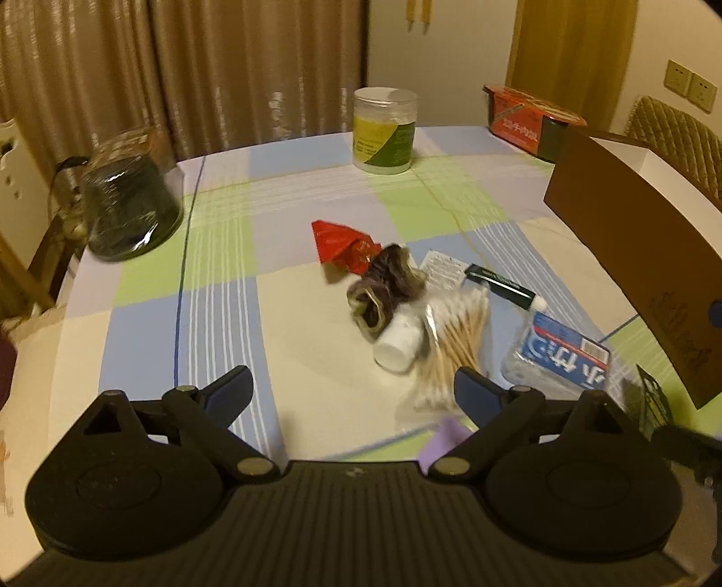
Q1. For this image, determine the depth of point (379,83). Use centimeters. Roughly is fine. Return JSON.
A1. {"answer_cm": 110}

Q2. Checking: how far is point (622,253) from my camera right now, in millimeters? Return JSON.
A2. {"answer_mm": 279}

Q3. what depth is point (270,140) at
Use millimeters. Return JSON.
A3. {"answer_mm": 1316}

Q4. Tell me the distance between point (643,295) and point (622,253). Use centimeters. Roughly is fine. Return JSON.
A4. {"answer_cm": 5}

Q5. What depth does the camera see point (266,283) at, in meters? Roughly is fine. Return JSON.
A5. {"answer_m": 0.28}

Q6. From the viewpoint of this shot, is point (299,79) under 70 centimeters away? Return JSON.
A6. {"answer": false}

